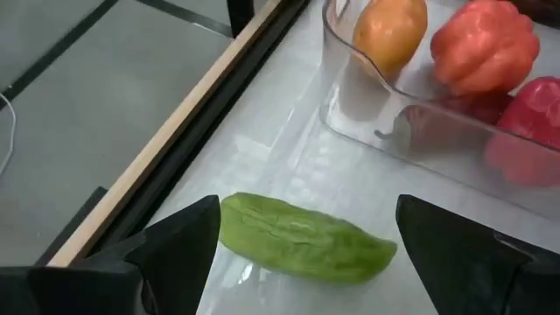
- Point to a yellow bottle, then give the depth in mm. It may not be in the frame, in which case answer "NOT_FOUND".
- NOT_FOUND
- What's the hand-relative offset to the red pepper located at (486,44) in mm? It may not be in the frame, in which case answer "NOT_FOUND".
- 139 millimeters to the right, 66 millimeters up and 127 millimeters forward
